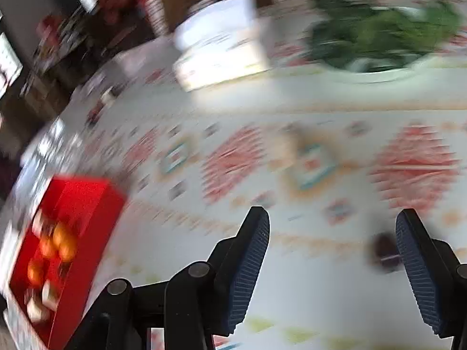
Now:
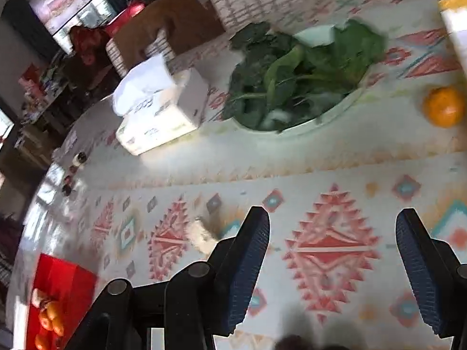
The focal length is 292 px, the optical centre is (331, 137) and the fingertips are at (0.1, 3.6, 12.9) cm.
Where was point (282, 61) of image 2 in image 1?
[376, 18]
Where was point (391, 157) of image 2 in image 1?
[462, 106]
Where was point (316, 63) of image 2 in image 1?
[406, 26]
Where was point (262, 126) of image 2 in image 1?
[350, 68]
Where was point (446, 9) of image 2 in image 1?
out of view
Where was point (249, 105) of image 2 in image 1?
[339, 51]
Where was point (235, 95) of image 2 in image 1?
[323, 41]
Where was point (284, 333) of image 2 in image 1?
[375, 232]
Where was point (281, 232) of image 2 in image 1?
[364, 155]
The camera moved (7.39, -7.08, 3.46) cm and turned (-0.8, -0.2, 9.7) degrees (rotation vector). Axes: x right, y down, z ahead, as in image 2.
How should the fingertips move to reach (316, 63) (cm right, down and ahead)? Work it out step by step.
Match in image 1: (406, 26)
Lens distortion: too large to triangulate
Depth by eye ≈ 25.5 cm
Right of the camera = (x − centre x) × depth ÷ focal length = (316 − 331) × 25.5 ÷ 292 = -1.3 cm
Down from the camera = (y − centre y) × depth ÷ focal length = (63 − 137) × 25.5 ÷ 292 = -6.5 cm
From the fingertips = (right, down, depth) − fingertips = (-1.3, -6.5, 25.5) − (0.1, 3.6, 12.9) = (-1.4, -10.1, 12.6) cm
Is that point where the fingertips would close? no
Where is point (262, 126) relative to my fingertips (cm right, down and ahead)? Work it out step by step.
Match in image 1: (350, 68)
Lens distortion: small
Without the rotation = (350, 68) rotated by (0.8, 0.2, -9.7) degrees = (339, 61)
Disparity in x = 339 − 262 = 77 px
Pixels from centre = 339 − 331 = 8 px
Depth = (focal length × move right − pixels from centre × move ahead) ÷ disparity = (292 × 7.39 − 8 × 3.46) ÷ 77 = (2157.88 − 27.68) ÷ 77 = 2130.2 ÷ 77 = 27.7 cm
Right of the camera = (x − centre x) × depth ÷ focal length = (262 − 331) × 27.7 ÷ 292 = -6.5 cm
Down from the camera = (y − centre y) × depth ÷ focal length = (126 − 137) × 27.7 ÷ 292 = -1.0 cm
From the fingertips = (right, down, depth) − fingertips = (-6.5, -1.0, 27.7) − (0.1, 3.6, 12.9) = (-6.6, -4.6, 14.8) cm
Is that point where the fingertips would close? no
